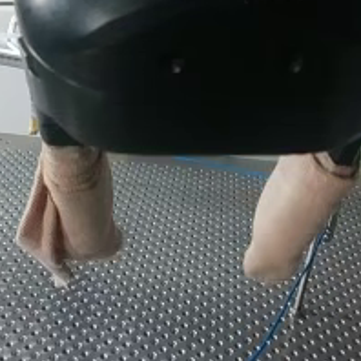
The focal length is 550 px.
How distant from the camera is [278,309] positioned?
0.658 m

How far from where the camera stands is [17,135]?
100.4cm

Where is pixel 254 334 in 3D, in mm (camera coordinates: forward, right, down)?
(617, 83, 172)

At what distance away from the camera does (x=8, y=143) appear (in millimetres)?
978

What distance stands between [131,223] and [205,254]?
12.1 cm

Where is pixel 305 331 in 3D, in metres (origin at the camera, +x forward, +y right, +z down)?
(0.630, 0.142, 0.171)

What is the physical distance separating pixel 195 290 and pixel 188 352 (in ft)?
0.334

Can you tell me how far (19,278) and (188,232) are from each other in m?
0.243

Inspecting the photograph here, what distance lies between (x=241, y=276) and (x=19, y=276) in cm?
27.9

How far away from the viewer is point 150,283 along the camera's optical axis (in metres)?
0.678

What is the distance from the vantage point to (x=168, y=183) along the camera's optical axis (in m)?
0.900

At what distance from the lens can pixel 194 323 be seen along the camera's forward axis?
2.047ft

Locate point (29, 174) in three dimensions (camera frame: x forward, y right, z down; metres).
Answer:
(0.890, -0.244, -0.010)

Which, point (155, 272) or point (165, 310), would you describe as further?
point (155, 272)

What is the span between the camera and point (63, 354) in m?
0.565

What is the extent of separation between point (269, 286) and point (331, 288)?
7.9 cm

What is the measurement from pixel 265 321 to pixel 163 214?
0.810ft

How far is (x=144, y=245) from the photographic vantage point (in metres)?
0.746

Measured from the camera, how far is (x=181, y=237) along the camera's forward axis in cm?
76.8

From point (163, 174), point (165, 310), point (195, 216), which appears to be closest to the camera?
point (165, 310)

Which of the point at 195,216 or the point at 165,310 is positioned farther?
the point at 195,216

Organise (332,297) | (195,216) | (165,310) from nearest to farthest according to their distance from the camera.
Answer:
(165,310) < (332,297) < (195,216)

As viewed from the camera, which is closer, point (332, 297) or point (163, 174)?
point (332, 297)
